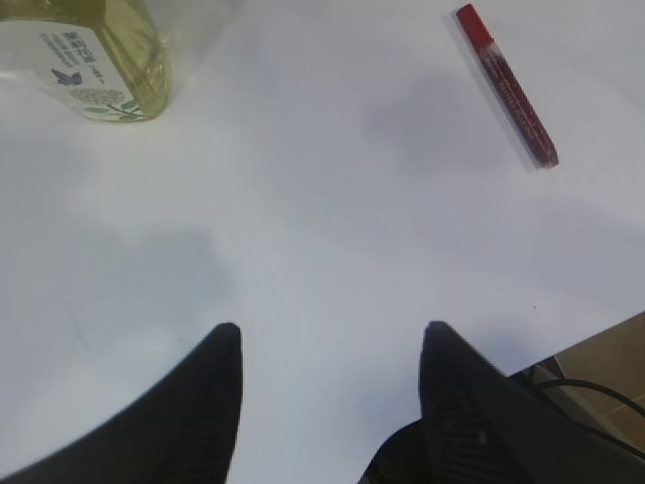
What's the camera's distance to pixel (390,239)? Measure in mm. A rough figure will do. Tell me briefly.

It's roughly 340 millimetres from the lens.

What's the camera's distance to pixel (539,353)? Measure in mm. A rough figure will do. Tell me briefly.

It's roughly 343 millimetres from the lens.

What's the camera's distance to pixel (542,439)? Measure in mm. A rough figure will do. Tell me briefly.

It's roughly 72 millimetres from the lens.

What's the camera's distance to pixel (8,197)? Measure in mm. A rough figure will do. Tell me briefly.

It's roughly 314 millimetres from the lens.

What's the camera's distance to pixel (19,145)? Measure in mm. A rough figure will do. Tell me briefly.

It's roughly 319 millimetres from the lens.

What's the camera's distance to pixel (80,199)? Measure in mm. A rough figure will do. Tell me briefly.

It's roughly 319 millimetres from the lens.

